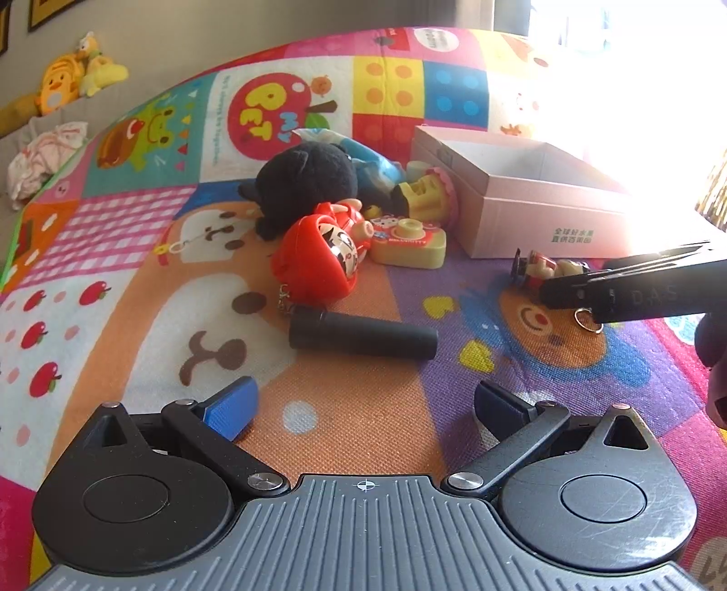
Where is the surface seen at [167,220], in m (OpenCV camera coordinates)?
(-0.200, -0.081, 0.300)

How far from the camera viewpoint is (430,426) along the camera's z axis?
0.466 feet

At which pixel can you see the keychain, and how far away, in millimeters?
(536, 268), 205 millimeters

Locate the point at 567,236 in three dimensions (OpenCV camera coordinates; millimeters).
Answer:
(173, -54, 247)

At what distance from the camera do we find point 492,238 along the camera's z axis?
24.1 centimetres

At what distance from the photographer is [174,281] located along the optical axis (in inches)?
8.67

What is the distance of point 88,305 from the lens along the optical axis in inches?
7.68

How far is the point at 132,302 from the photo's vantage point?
0.201 metres

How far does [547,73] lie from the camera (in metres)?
0.407

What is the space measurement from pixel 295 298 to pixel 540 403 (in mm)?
134

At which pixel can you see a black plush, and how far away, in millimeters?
(304,187), 232 millimeters

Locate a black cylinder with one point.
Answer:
[361,334]

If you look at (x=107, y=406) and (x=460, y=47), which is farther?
(x=460, y=47)

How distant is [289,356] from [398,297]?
8.0cm

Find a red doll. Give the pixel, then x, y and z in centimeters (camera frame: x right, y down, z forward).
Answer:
(317, 262), at (-2.4, -2.0, 17.4)

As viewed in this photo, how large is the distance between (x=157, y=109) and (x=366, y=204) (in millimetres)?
365

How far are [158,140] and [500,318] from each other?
1.507ft

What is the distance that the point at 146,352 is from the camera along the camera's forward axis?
0.547ft

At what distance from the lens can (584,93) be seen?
415 mm

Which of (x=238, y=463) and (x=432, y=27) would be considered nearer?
(x=238, y=463)

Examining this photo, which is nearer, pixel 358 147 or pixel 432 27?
pixel 358 147
